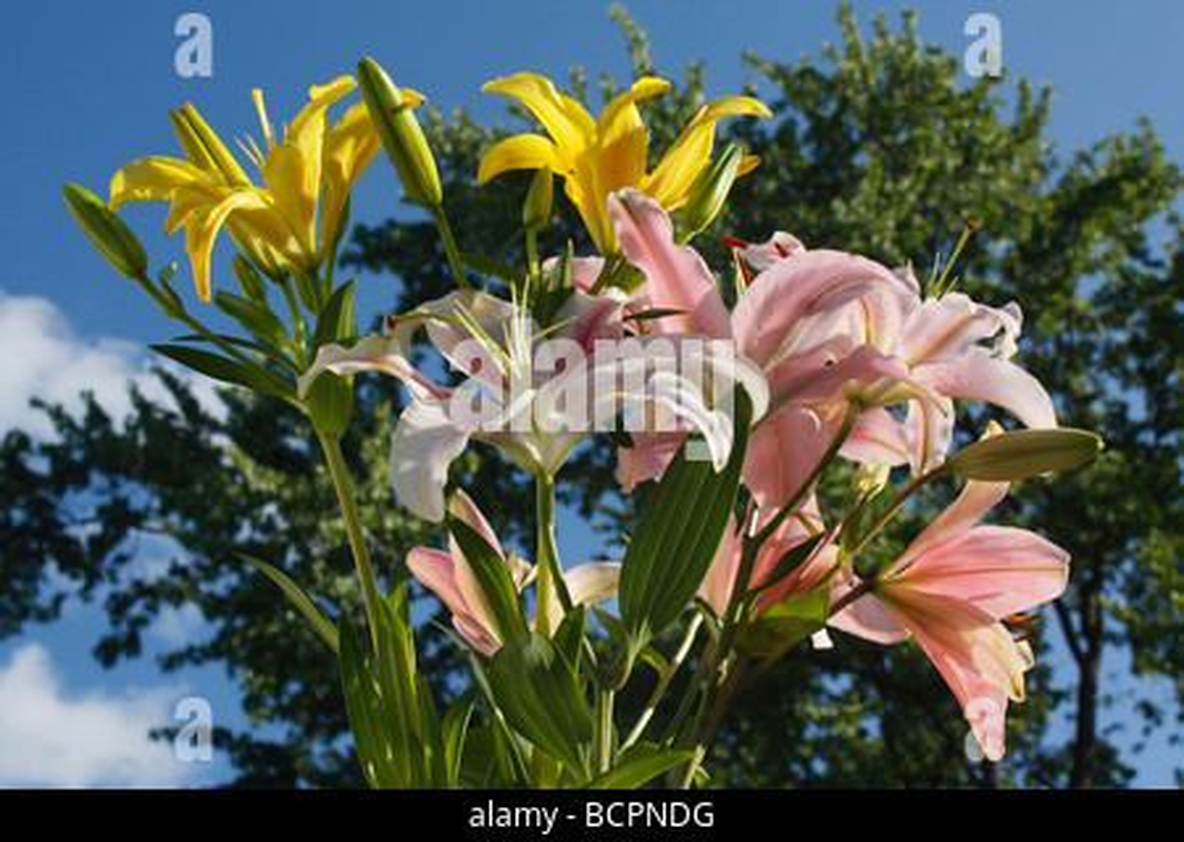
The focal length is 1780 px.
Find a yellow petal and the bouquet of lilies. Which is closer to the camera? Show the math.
Yellow petal: pixel (303, 164), depth ≈ 70.1 cm
Bouquet of lilies: pixel (666, 414), depth ≈ 62.3 cm
Compare the depths: 62.3 < 70.1
Answer: bouquet of lilies
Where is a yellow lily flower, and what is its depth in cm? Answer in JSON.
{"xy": [282, 193], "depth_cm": 70.0}
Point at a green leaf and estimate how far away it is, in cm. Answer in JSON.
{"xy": [680, 535], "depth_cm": 62.0}
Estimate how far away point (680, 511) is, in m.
0.621
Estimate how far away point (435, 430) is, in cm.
59.8
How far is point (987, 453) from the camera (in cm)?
63.9
